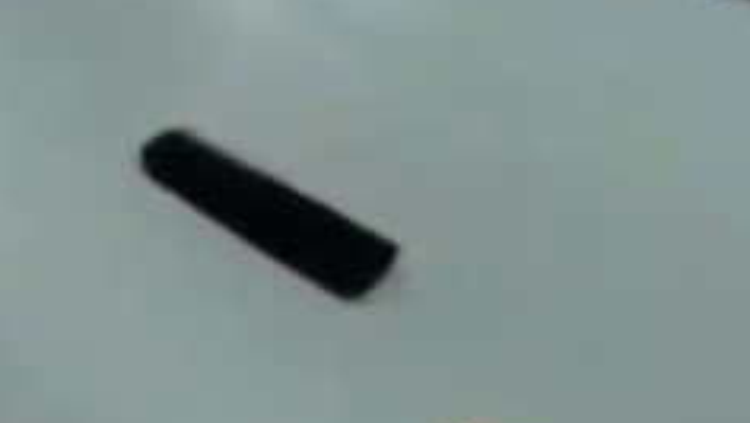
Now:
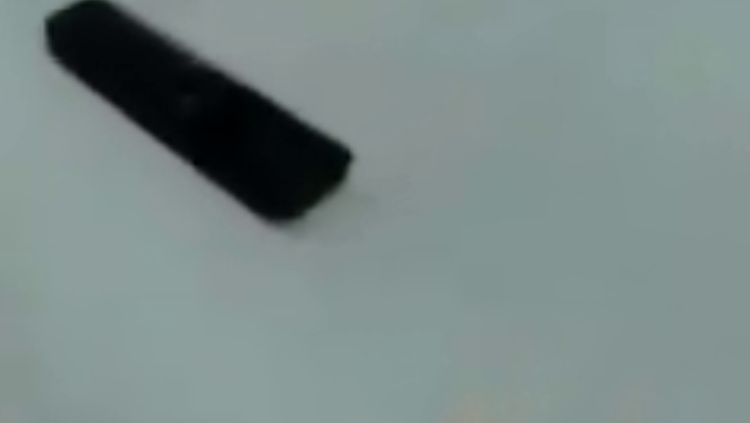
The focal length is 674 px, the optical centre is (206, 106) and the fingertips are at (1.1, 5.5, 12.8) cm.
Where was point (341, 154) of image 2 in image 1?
[384, 245]
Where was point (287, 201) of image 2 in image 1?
[347, 285]
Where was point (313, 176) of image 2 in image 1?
[364, 264]
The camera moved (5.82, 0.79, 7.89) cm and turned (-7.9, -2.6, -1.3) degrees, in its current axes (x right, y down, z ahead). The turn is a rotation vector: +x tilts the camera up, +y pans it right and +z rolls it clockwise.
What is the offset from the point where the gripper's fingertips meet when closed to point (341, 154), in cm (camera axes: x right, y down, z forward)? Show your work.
Same point in image 1: (384, 245)
Lens distortion: too large to triangulate
Estimated depth ≈ 23.6 cm
Right of the camera = (x − centre x) × depth ÷ focal length = (341 − 206) × 23.6 ÷ 674 = 4.7 cm
Down from the camera = (y − centre y) × depth ÷ focal length = (154 − 106) × 23.6 ÷ 674 = 1.7 cm
Offset = (right, down, depth) − fingertips = (4.7, 1.7, 23.6) − (1.1, 5.5, 12.8) = (3.6, -3.8, 10.8) cm
Is that point where the fingertips would close? no
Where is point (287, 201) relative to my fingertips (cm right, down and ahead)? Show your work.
Same point in image 1: (347, 285)
Lens distortion: too large to triangulate
Estimated depth ≈ 22.3 cm
Right of the camera = (x − centre x) × depth ÷ focal length = (287 − 206) × 22.3 ÷ 674 = 2.7 cm
Down from the camera = (y − centre y) × depth ÷ focal length = (201 − 106) × 22.3 ÷ 674 = 3.1 cm
Offset = (right, down, depth) − fingertips = (2.7, 3.1, 22.3) − (1.1, 5.5, 12.8) = (1.6, -2.4, 9.5) cm
Is that point where the fingertips would close? no
